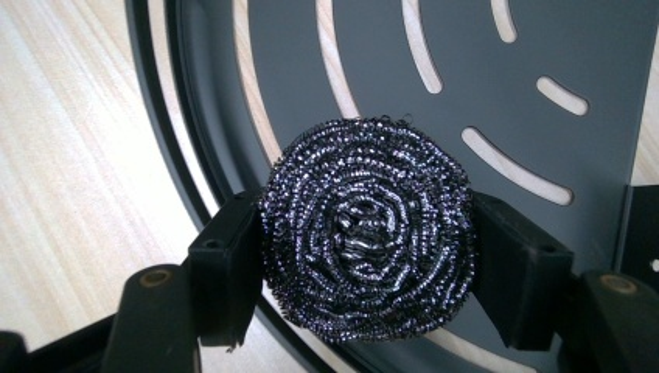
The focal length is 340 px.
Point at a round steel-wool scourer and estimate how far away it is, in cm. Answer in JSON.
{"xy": [364, 205], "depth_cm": 7.1}
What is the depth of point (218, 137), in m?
0.16
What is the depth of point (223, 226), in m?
0.07
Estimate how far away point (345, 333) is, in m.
0.07
